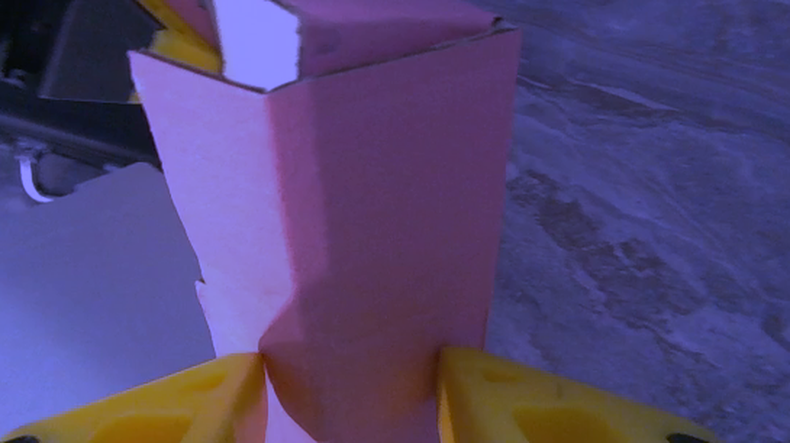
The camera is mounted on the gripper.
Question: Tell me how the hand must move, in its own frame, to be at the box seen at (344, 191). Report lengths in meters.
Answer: Left by 0.001 m, up by 0.040 m, back by 0.011 m.

